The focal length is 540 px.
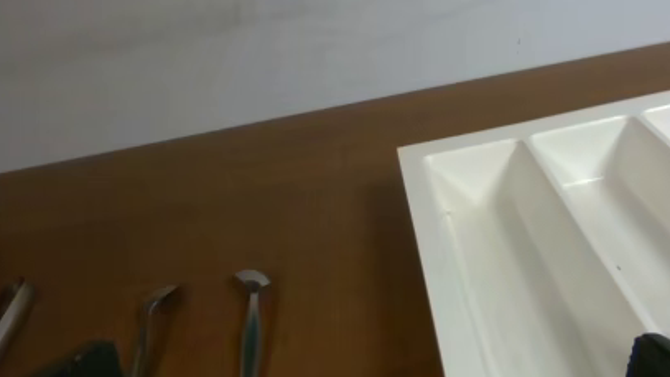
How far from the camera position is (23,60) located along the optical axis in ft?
2.02

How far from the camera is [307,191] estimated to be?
486 millimetres

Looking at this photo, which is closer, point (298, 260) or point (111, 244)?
point (298, 260)

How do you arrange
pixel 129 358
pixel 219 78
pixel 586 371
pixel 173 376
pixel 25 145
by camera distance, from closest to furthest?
pixel 586 371, pixel 173 376, pixel 129 358, pixel 219 78, pixel 25 145

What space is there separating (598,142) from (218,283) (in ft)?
0.99

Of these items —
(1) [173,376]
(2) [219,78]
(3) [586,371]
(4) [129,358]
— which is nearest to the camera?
(3) [586,371]

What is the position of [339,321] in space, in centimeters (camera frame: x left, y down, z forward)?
(-0.4, 8.5, 34.3)

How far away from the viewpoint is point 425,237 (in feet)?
1.07

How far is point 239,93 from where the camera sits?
624 mm

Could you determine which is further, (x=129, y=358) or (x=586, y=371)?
(x=129, y=358)

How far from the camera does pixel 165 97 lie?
0.63 metres

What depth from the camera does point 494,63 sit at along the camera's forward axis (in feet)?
1.95

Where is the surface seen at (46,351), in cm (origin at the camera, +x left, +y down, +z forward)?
(19.9, 11.3, 39.0)

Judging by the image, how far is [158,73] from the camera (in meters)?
0.62

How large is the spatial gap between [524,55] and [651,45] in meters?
0.14

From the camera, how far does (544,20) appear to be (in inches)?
22.26

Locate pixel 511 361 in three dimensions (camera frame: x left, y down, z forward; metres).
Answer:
(-0.098, 0.096, 0.290)

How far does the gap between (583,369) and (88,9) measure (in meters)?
0.57

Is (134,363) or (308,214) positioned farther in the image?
(308,214)

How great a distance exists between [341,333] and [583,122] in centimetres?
23.1

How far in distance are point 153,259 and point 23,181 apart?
11.98 inches

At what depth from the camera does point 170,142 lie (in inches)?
25.76

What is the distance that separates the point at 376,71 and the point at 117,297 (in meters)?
0.35
